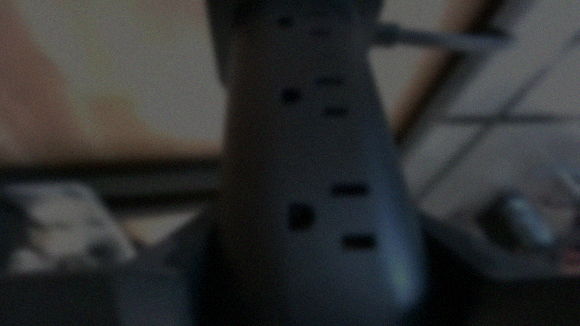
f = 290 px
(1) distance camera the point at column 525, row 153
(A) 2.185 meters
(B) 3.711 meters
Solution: A
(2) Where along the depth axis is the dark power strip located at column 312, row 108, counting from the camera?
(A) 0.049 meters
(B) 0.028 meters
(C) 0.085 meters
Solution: C
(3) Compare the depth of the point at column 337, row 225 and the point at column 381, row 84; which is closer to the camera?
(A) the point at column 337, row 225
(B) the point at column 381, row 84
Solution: A
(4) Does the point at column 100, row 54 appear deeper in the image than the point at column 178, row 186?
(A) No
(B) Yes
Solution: A
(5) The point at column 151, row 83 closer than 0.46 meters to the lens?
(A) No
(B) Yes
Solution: B
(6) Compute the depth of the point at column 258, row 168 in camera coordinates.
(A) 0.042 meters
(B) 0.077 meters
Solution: B
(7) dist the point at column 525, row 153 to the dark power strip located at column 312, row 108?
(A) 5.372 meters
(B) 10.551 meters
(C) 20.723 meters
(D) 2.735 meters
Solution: D
